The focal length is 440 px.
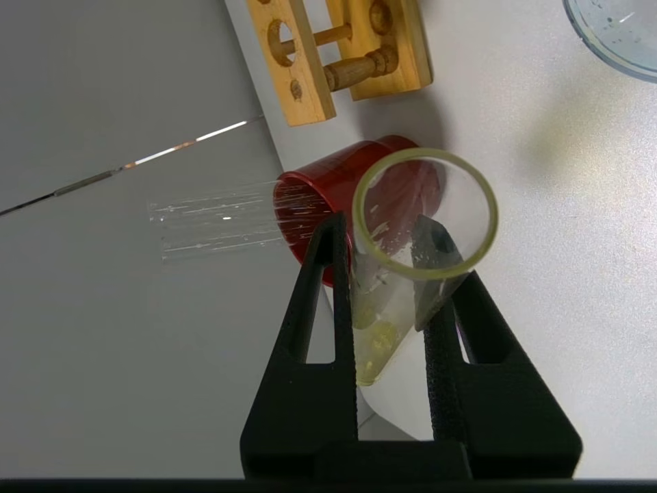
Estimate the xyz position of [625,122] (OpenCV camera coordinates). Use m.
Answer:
(0.136, -0.057, 0.196)

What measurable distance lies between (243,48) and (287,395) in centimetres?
40.0

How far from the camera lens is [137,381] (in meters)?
0.411

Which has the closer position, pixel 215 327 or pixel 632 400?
pixel 632 400

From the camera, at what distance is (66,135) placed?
35.0 cm

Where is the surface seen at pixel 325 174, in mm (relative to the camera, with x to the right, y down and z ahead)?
(-1, -42, 260)

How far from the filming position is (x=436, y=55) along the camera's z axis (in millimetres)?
255

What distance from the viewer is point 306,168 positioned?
272mm

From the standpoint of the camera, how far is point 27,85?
0.331 metres

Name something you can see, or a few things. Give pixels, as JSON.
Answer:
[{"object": "red cup", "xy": [347, 192]}]

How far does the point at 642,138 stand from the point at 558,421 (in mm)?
180

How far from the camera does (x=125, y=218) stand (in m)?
0.385

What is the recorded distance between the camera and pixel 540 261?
0.876ft

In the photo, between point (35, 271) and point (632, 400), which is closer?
point (632, 400)

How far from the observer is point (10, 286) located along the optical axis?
0.345 metres

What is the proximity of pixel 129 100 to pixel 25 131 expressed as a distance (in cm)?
7.9

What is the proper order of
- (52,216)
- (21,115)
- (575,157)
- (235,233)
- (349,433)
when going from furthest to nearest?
(235,233) > (52,216) > (21,115) > (575,157) > (349,433)

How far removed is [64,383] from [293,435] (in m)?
0.383
